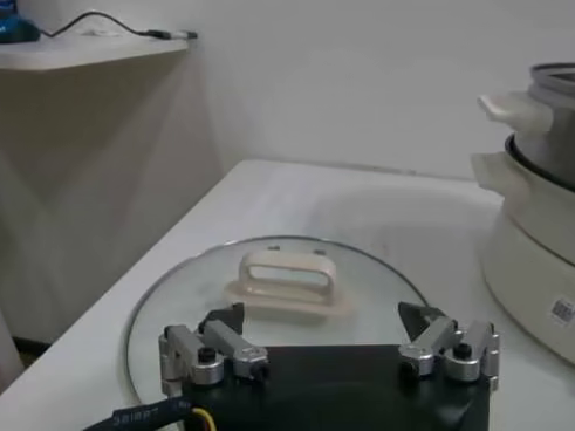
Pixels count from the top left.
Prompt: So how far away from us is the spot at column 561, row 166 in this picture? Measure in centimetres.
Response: 28.0 cm

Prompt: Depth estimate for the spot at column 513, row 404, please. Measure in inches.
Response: 11.2 in

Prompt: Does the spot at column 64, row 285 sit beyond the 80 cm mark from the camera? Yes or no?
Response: yes

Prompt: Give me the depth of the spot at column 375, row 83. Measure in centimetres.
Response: 65.4 cm

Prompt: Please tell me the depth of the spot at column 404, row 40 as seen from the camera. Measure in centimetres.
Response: 61.4 cm

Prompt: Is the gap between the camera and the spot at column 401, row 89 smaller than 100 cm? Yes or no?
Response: yes

